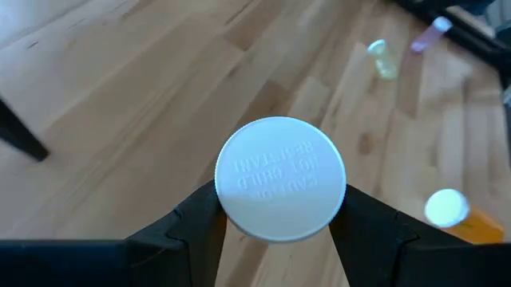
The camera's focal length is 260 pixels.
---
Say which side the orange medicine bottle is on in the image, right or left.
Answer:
right
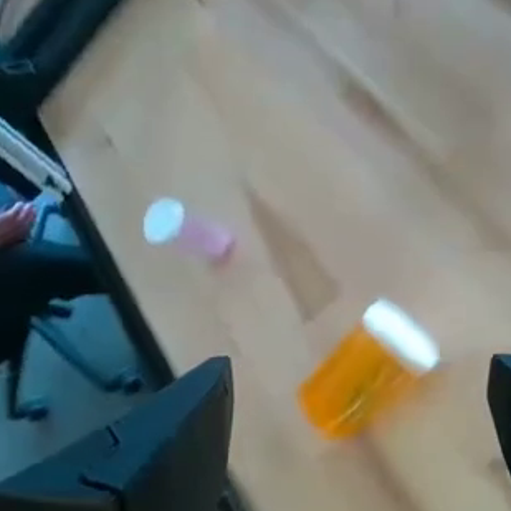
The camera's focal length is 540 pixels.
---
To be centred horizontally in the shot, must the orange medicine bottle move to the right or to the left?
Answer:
left
